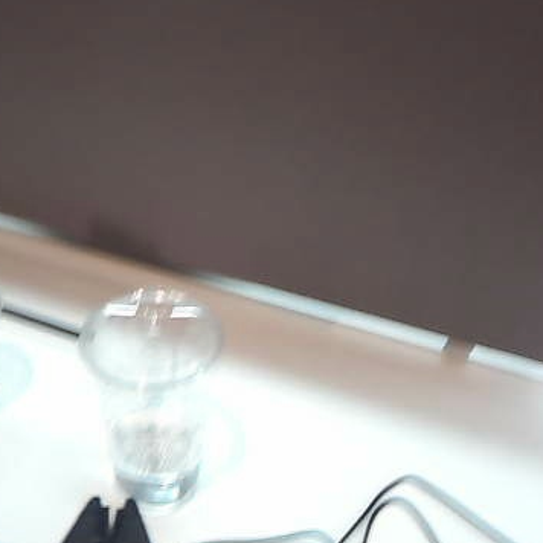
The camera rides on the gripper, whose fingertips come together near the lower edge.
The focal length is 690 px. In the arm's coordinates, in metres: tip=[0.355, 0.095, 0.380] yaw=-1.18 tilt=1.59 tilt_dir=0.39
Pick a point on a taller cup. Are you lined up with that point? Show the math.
Taller cup: at (150, 389)
Where the gripper would land if lowered vertically: below the image
Gap right in the image ≈ -0.010 m
Gap up in the image ≈ 0.262 m
Image right, in the arm's axes = (cos(yaw), sin(yaw)) = (cos(-1.18), sin(-1.18)) = (0.381, -0.925)
Image up, in the arm's axes = (-sin(yaw), cos(yaw)) = (0.925, 0.381)
Move = gap right * image right + gap up * image up = -0.010 * (0.381, -0.925) + 0.262 * (0.925, 0.381) = (0.239, 0.109) m
New position = tip + move = (0.355, 0.095) + (0.239, 0.109) = (0.594, 0.204) m
Distance to move = sqrt(0.239^2 + 0.109^2) = 0.263 m
Lined up (within 0.02 m)? 0.263 >= 0.02, so no
